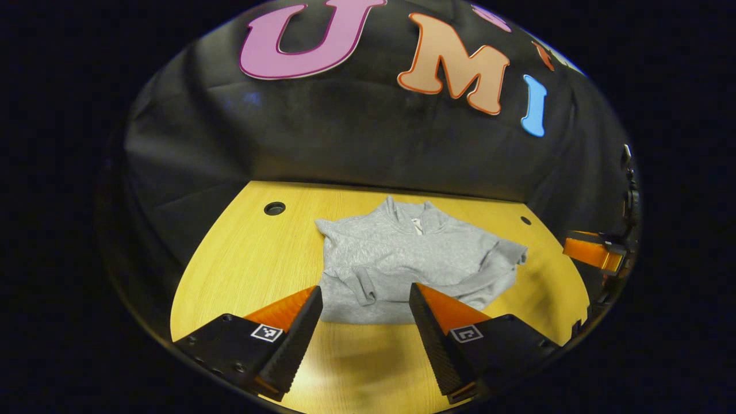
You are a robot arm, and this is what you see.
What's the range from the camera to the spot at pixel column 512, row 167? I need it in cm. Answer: 44.1cm, roughly.
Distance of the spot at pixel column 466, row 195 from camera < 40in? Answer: Yep.
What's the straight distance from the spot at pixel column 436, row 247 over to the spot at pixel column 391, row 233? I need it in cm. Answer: Just about 10.4cm.
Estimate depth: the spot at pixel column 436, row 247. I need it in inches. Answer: Roughly 14.3in.
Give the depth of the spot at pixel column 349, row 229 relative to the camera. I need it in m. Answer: The depth is 0.365m.
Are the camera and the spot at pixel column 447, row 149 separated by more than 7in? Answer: Yep.
